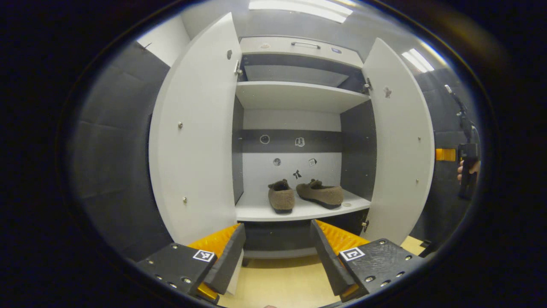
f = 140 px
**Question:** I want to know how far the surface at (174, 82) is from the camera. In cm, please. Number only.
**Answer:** 10.2

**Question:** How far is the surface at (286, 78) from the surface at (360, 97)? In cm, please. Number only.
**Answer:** 36.6

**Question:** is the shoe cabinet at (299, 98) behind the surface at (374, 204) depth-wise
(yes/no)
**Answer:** yes

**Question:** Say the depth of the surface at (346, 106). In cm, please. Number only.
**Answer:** 53.2

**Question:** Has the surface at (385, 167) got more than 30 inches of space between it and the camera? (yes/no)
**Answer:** no

